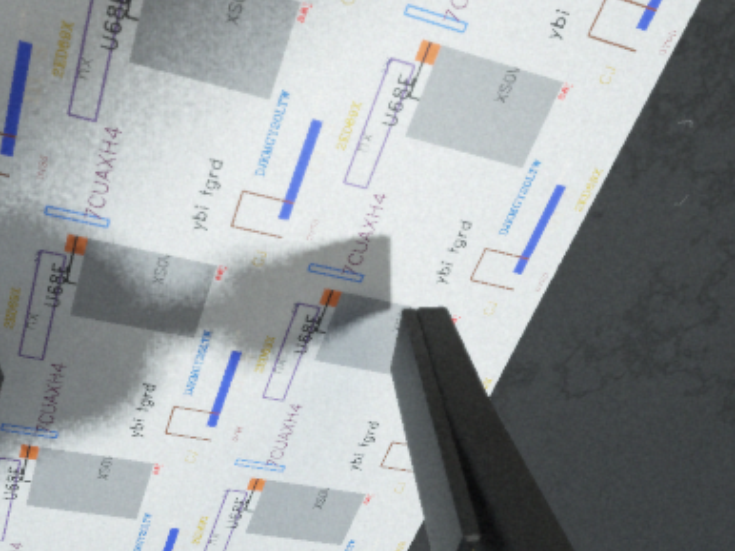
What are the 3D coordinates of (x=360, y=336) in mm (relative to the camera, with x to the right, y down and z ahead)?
(-2, 13, 143)

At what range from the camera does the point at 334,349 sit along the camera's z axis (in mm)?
143

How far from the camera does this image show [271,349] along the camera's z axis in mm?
139

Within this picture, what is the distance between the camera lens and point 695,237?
0.662ft

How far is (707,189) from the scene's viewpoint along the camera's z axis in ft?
0.637

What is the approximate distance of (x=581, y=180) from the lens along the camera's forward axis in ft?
0.453

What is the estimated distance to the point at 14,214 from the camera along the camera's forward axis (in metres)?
0.108

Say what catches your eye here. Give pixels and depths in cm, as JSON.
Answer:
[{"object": "box", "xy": [48, 155], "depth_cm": 10.4}]

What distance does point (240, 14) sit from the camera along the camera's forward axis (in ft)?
0.334

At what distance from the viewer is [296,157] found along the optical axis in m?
0.118
